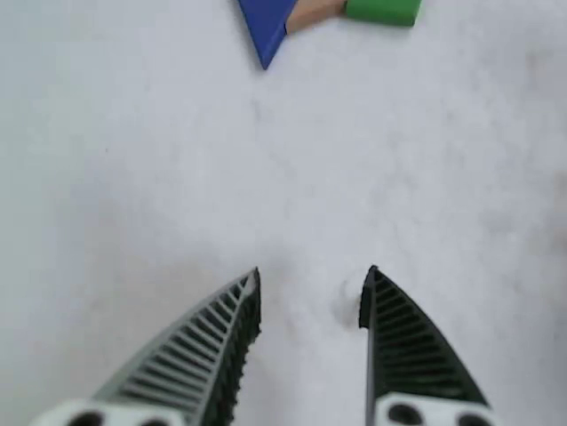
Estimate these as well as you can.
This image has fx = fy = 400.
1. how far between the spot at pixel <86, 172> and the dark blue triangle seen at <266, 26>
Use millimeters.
120 millimeters.
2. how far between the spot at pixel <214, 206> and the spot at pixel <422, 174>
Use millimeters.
95 millimeters.
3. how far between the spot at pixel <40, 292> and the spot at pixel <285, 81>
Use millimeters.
159 millimeters.
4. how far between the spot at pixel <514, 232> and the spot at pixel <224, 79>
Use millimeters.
151 millimeters.
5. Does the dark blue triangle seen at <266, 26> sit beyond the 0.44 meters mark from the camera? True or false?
False.
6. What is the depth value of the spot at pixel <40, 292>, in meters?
0.198 meters.
